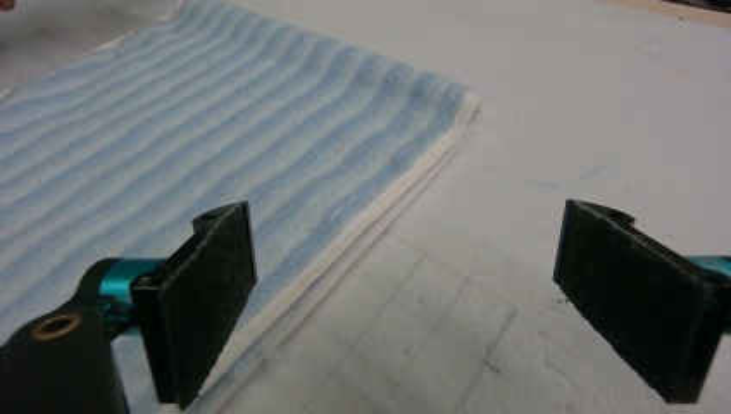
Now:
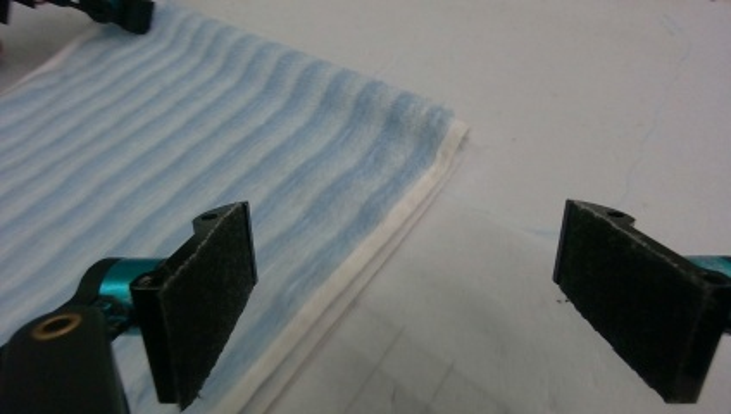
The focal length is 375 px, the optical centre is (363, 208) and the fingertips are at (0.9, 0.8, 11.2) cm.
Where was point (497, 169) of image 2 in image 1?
[504, 135]
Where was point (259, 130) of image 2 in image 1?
[300, 99]
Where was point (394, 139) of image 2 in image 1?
[418, 109]
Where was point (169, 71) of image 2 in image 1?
[216, 52]
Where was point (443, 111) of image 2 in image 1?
[461, 86]
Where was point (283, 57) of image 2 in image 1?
[320, 43]
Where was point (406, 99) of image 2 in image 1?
[428, 77]
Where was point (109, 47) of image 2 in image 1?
[158, 31]
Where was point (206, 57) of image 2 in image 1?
[248, 42]
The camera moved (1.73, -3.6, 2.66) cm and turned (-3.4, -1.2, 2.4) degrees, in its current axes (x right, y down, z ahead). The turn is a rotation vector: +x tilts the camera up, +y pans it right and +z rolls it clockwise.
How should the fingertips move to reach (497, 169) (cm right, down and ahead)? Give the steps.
Same point in image 1: (504, 135)
Lens distortion: small
Corrected for the turn = (504, 135) rotated by (3.4, 1.2, -2.4) degrees = (511, 105)
Disparity in y = 105 - 169 = -64 px
Pixels from centre = 105 - 208 = -103 px
Depth = (focal length * move down - pixels from centre * move ahead) / disparity = (375 * (-3.6) - (-103) * 2.66) / (-64) = (-1350 - (-273.98)) / (-64) = -1076.02 / (-64) = 16.8 cm
Right of the camera = (x - centre x) * depth / focal length = (497 - 363) * 16.8 / 375 = 6.0 cm
Down from the camera = (y - centre y) * depth / focal length = (169 - 208) * 16.8 / 375 = -1.7 cm
Offset = (right, down, depth) - fingertips = (6.0, -1.7, 16.8) - (0.9, 0.8, 11.2) = (5.1, -2.5, 5.6) cm
Between the fingers? no
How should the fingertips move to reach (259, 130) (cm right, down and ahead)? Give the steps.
Same point in image 1: (300, 99)
Lens distortion: small
Corrected for the turn = (300, 99) rotated by (3.4, 1.2, -2.4) degrees = (302, 77)
Disparity in y = 77 - 130 = -53 px
Pixels from centre = 77 - 208 = -131 px
Depth = (focal length * move down - pixels from centre * move ahead) / disparity = (375 * (-3.6) - (-131) * 2.66) / (-53) = (-1350 - (-348.46)) / (-53) = -1001.54 / (-53) = 18.9 cm
Right of the camera = (x - centre x) * depth / focal length = (259 - 363) * 18.9 / 375 = -5.2 cm
Down from the camera = (y - centre y) * depth / focal length = (130 - 208) * 18.9 / 375 = -3.9 cm
Offset = (right, down, depth) - fingertips = (-5.2, -3.9, 18.9) - (0.9, 0.8, 11.2) = (-6.1, -4.7, 7.7) cm
Between the fingers? no
